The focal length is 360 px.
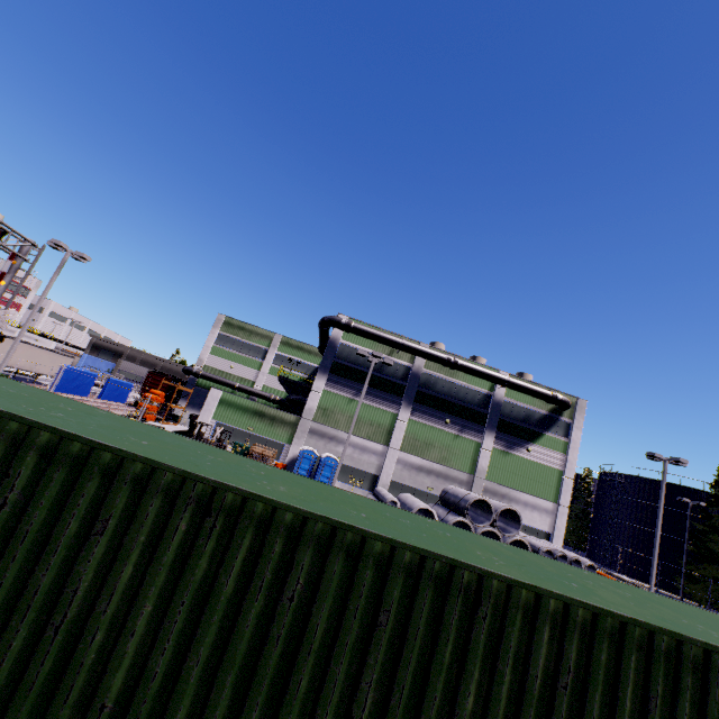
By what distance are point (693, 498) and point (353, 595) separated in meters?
58.0

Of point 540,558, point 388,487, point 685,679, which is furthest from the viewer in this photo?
point 388,487

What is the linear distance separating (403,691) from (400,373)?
30550 mm

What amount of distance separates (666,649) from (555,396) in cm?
3290

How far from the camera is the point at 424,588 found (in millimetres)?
2820

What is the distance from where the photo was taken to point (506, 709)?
2.73 metres

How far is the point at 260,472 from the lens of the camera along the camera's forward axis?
158 inches

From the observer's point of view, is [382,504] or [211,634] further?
[382,504]

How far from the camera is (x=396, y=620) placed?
2.78 metres

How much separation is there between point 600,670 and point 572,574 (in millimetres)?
1532

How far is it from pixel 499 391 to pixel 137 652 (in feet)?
112

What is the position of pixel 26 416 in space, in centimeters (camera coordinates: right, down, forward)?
(-262, 45, 282)

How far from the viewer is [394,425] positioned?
31.7 meters

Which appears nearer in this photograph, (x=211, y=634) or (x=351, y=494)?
(x=211, y=634)

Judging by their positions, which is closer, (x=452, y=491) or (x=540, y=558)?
(x=540, y=558)

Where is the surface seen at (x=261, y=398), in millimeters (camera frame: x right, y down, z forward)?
(-12424, 4899, 45438)

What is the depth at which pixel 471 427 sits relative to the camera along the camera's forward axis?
32.6 metres

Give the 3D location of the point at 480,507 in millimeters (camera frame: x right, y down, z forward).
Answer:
(9007, 11018, 26812)

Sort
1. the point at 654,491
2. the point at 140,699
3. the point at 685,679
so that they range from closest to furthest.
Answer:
the point at 140,699
the point at 685,679
the point at 654,491

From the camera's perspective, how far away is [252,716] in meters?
2.53

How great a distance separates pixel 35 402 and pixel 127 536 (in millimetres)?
2000

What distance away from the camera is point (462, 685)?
271 centimetres

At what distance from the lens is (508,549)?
4.50m
